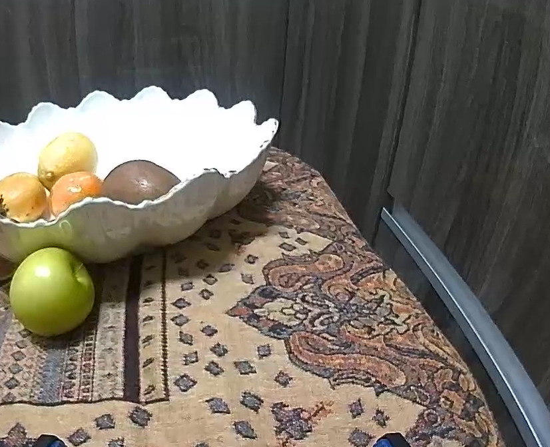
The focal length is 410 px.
From where the picture was taken, point column 378, row 235 is about 0.549 metres away.
The straight-line distance between point column 279, row 233 and point column 162, row 6 is 0.600 metres.
Seen from the camera, point column 279, row 233 lies at a depth of 0.307 metres.
The 3D distance between point column 12, row 443 and point column 541, row 161 comes to 0.379 metres.
The photo places point column 162, row 6 at a depth of 0.681 metres.
